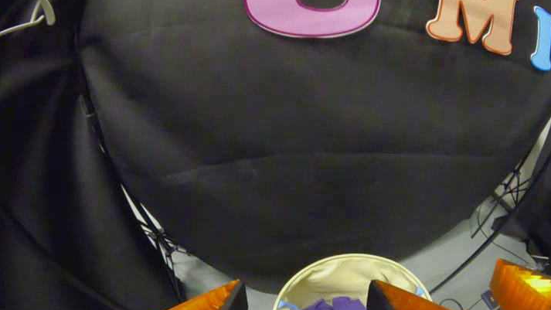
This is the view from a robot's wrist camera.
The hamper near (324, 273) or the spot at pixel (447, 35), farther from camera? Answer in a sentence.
From the camera's viewpoint, the farther of the hamper near (324, 273) and the spot at pixel (447, 35) is the hamper near (324, 273).

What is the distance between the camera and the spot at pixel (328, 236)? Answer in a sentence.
Looking through the camera, the spot at pixel (328, 236) is about 65.3 cm away.

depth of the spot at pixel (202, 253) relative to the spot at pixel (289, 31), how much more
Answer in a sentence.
The depth offset of the spot at pixel (202, 253) relative to the spot at pixel (289, 31) is 23.6 cm.

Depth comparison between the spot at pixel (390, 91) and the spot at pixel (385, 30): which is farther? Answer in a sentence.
Out of the spot at pixel (390, 91) and the spot at pixel (385, 30), the one further from the camera is the spot at pixel (390, 91).

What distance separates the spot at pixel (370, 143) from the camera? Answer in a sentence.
From the look of it, the spot at pixel (370, 143) is 51.6 cm from the camera.

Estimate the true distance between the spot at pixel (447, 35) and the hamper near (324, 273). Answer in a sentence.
The estimated distance from the hamper near (324, 273) to the spot at pixel (447, 35) is 68.0 cm.

